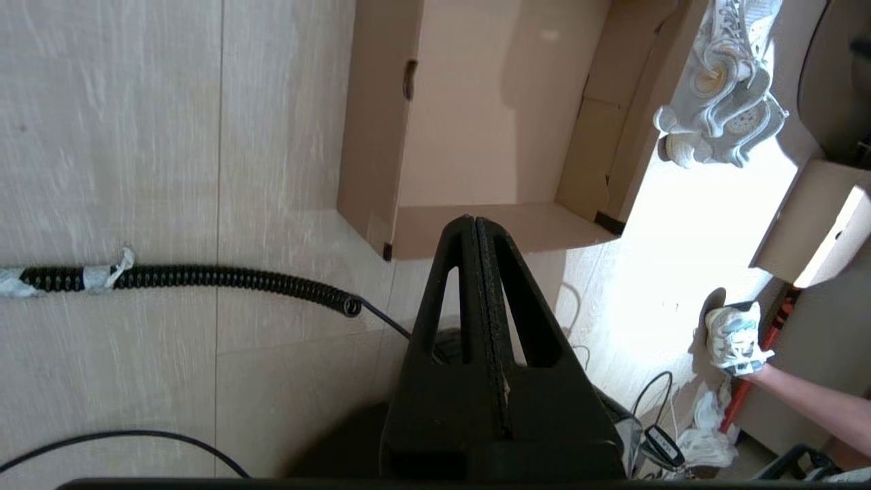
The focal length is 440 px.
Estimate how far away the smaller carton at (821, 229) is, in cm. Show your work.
Actual size ≈ 29.9 cm
Opposite edges: (791, 284), (856, 168)
Apparent size = sqrt((856 - 791)^2 + (284 - 168)^2) = 133 px
Depth = focal length * actual size / apparent size = 440 * 29.9 / 133 = 98.9 cm
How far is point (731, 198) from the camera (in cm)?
92.9
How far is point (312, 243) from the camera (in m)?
0.489
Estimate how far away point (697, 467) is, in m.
1.529
